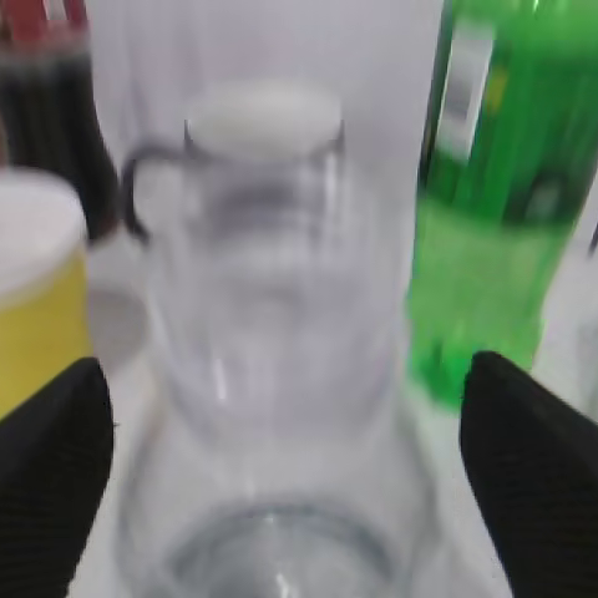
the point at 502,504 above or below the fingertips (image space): below
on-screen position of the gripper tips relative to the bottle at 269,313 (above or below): below
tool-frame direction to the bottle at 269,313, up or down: down
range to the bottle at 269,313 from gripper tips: 19 cm
